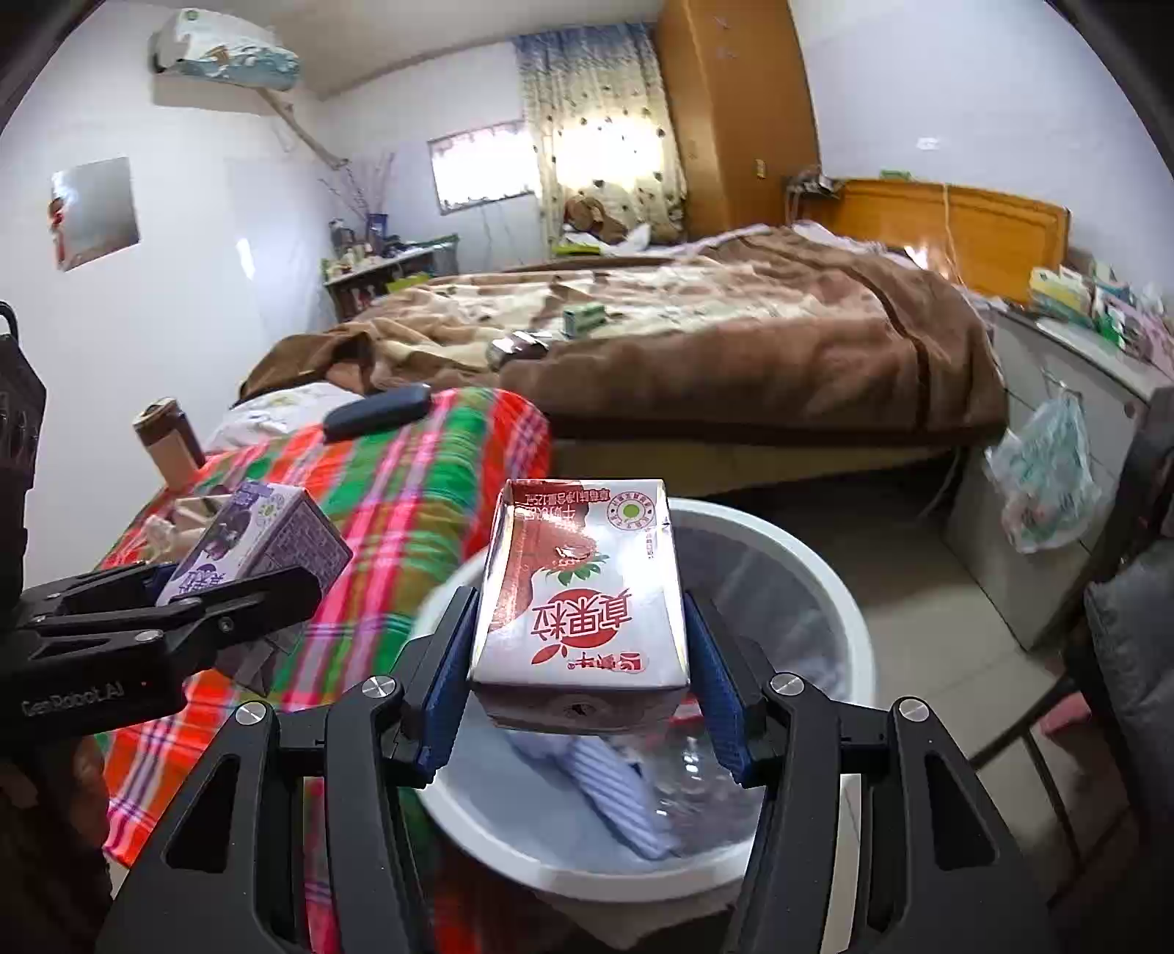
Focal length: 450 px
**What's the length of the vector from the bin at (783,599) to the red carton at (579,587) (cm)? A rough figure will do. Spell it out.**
Nineteen centimetres.

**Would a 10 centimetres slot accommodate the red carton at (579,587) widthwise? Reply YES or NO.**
YES.

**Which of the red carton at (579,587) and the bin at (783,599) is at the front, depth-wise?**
The red carton.

